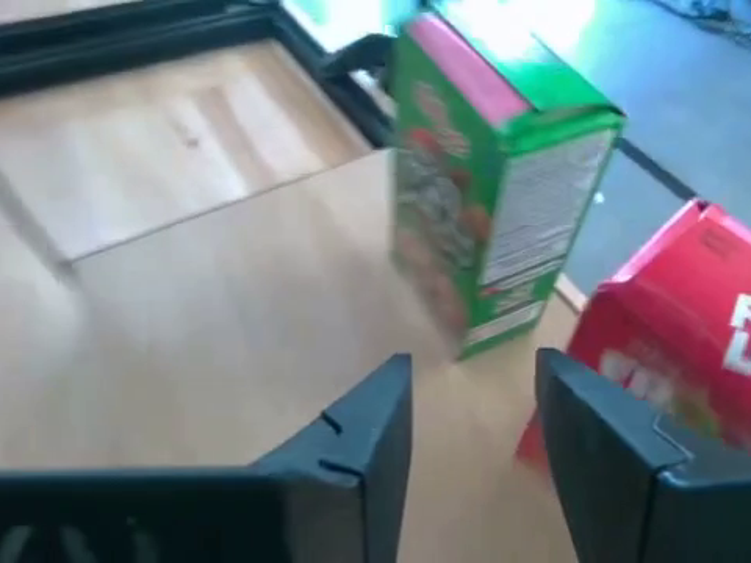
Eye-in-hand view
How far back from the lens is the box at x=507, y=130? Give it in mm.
134 mm.
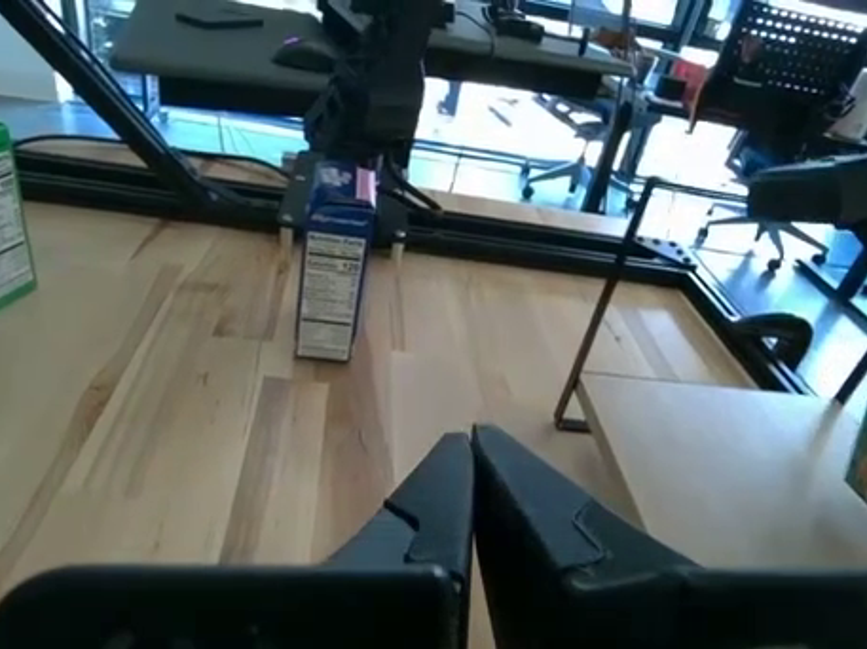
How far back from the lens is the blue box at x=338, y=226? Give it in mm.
382 mm.
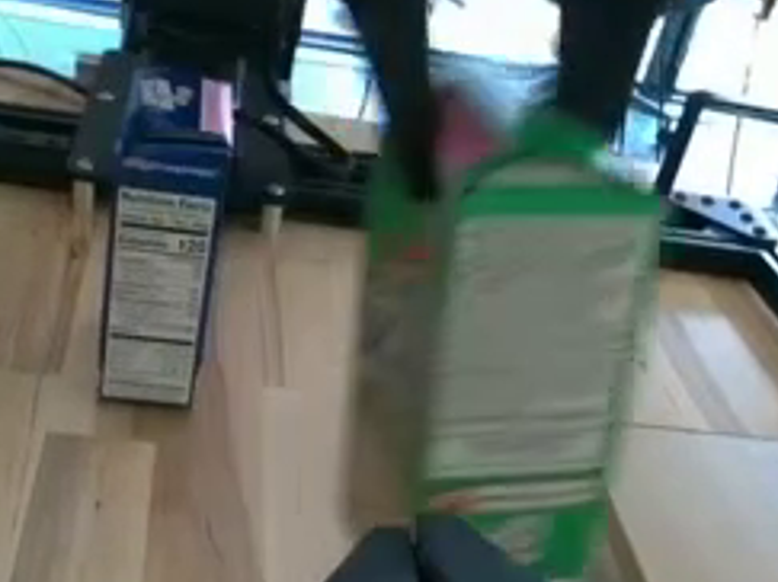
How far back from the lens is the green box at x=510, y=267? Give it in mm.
217 mm.
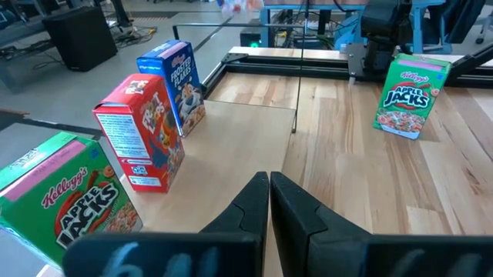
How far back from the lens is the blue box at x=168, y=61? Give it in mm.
316 mm.
